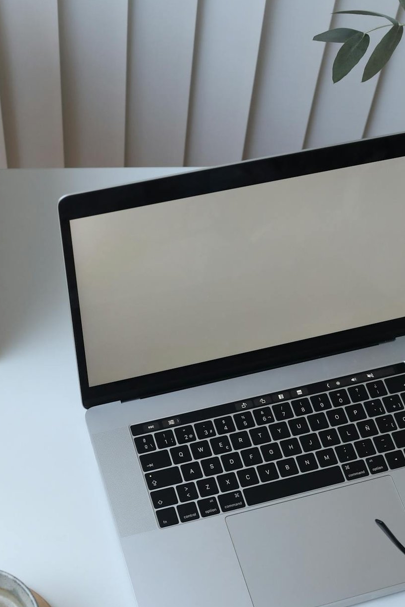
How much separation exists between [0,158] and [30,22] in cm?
25

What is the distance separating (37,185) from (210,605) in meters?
0.56

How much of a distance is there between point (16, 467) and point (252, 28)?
2.41 feet

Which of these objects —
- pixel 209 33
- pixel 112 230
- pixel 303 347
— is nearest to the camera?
pixel 112 230

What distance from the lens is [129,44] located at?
1316 millimetres

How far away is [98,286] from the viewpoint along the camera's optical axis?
32.3 inches

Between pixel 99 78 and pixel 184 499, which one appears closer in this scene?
pixel 184 499

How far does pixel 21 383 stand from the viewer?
929mm

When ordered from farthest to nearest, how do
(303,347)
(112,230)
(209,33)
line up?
(209,33) → (303,347) → (112,230)

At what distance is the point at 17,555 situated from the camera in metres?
0.82

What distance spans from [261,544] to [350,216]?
0.32 metres

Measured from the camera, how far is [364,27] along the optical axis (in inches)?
51.7

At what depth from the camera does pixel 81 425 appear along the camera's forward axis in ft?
2.96

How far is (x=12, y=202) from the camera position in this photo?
1091 mm

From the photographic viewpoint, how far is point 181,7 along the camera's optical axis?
4.14ft

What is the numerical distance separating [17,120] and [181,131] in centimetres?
25

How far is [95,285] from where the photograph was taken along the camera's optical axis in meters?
0.82

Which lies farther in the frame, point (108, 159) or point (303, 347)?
point (108, 159)

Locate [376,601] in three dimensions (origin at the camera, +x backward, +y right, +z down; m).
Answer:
(-0.81, 0.16, 0.27)

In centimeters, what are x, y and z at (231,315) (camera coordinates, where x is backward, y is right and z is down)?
(-89, 3, 1)

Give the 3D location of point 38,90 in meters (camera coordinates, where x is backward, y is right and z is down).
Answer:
(-1.33, -0.24, -0.31)

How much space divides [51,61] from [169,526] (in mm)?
735

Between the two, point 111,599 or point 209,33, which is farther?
point 209,33
